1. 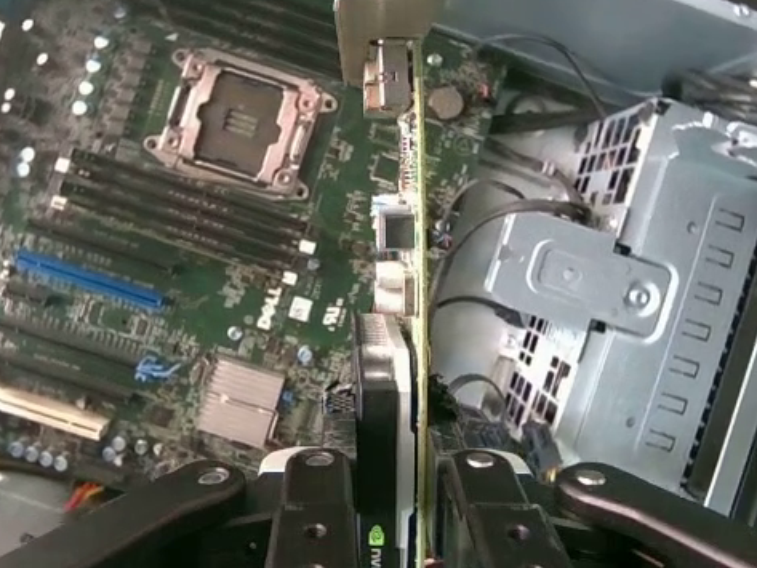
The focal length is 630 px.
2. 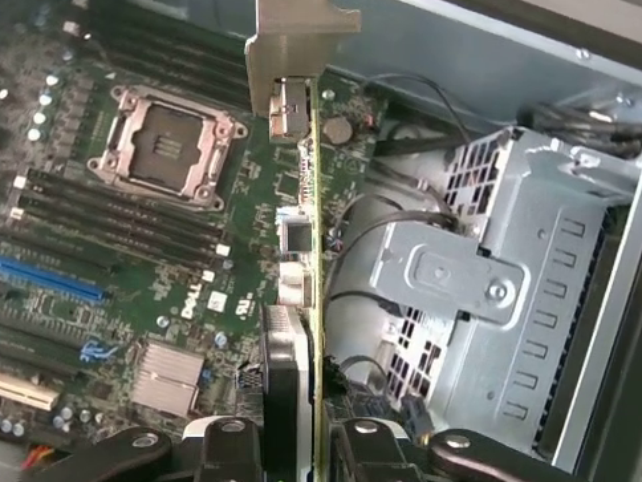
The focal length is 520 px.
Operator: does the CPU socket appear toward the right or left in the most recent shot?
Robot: left
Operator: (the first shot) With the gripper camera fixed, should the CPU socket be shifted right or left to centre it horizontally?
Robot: right
